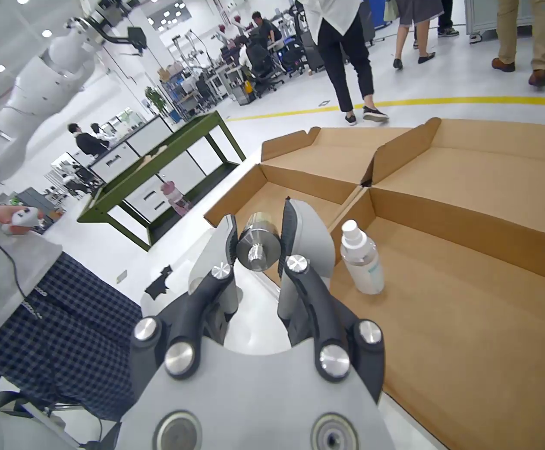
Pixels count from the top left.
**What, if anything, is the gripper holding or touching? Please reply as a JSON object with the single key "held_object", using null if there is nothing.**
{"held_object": "cylindrical metallic object"}

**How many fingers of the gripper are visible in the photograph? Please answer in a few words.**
Two fingers

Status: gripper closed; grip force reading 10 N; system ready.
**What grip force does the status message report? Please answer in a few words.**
10 N

**how far away is the spot at (92, 257) from the camera in this shot
In centimetres, please. Tell me briefly.**
About 252.6 cm from the camera.

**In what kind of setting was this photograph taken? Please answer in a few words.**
An indoor laboratory or workshop

**Can you tell me which is farther away, the spot at (298, 68) or the white spray bottle near (362, 260)? Answer in a sentence.**
It would be the spot at (298, 68).

